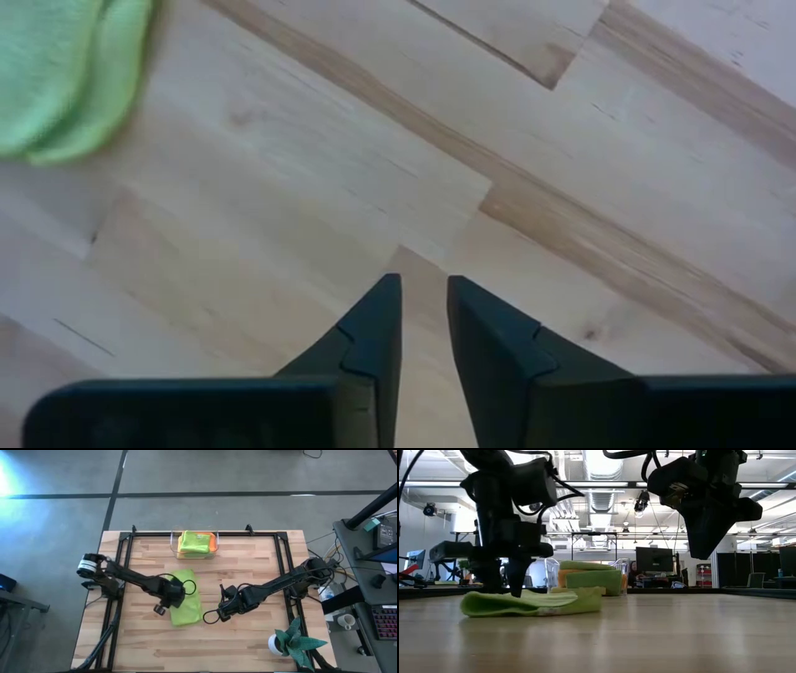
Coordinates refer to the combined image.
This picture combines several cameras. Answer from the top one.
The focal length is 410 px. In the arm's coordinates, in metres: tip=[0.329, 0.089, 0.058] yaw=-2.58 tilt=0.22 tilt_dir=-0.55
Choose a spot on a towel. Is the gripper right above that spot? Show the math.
Towel: pixel (62, 75)
Where the gripper would land: (435, 240)
Offset right in the image ≈ -0.165 m
Offset up in the image ≈ 0.072 m
Image right, in the arm's axes = (cos(yaw), sin(yaw)) = (cos(-2.58), sin(-2.58)) = (-0.846, -0.533)
Image up, in the arm's axes = (-sin(yaw), cos(yaw)) = (0.533, -0.846)
Move = offset right × image right + offset up × image up = -0.165 × (-0.846, -0.533) + 0.072 × (0.533, -0.846) = (0.178, 0.027) m
Goal = tip + move = (0.329, 0.089) + (0.178, 0.027) = (0.507, 0.116) m
Distance to move = √(0.178² + 0.027²) = 0.180 m
Lined up (within 0.02 m)? 0.180 ≥ 0.02, so no
